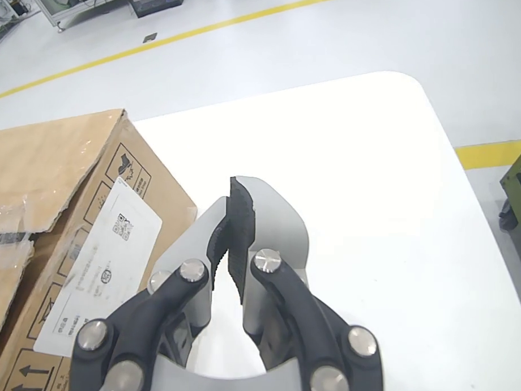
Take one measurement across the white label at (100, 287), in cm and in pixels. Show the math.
True size ≈ 13.1 cm
Opposite edges: (66, 357), (143, 200)
Apparent size = √((143 - 66)² + (357 - 200)²) = 175 px
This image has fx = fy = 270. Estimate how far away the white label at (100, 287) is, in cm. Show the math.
Distance = focal length × true size / apparent size = 270 × 13.1 / 175 = 20.2 cm
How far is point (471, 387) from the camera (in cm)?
18.5
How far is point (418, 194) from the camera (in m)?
0.277
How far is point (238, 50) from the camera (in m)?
1.701
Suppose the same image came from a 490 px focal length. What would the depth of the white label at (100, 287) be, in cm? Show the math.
Distance = focal length × true size / apparent size = 490 × 13.1 / 175 = 36.7 cm
